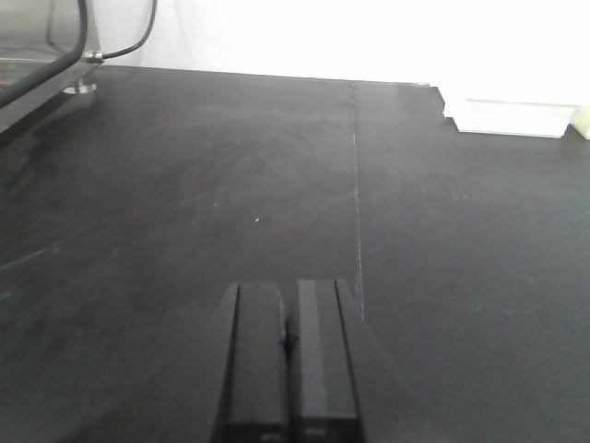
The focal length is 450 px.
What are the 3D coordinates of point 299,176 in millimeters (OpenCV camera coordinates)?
(15, -28, 490)

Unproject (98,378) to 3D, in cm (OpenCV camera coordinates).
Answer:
(-11.2, 10.5, 27.4)

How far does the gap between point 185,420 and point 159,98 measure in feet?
2.20

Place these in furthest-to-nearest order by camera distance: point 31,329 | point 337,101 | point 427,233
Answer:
point 337,101 → point 427,233 → point 31,329

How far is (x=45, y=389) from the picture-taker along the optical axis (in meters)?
0.27

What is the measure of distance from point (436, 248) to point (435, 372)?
0.13 m

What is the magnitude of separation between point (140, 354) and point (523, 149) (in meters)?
0.50

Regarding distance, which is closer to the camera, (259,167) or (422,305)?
(422,305)

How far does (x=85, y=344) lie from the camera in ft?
0.97

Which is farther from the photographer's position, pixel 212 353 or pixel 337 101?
pixel 337 101

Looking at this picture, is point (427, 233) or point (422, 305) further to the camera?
point (427, 233)

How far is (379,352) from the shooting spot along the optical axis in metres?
0.09

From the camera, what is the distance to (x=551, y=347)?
0.994 feet

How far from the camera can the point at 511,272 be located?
14.39 inches

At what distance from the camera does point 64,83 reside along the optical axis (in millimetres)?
610

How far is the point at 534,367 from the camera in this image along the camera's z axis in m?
0.29

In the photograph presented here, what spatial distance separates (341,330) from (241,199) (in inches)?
14.23

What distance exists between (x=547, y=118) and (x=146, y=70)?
2.045 ft

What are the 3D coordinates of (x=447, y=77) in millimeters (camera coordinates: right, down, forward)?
(259, -200, 734)

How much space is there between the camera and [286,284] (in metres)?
0.35

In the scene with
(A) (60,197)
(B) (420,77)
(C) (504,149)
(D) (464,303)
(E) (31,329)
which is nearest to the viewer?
(E) (31,329)

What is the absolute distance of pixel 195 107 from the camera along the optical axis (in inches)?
25.76

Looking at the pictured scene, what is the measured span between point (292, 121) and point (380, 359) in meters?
0.56
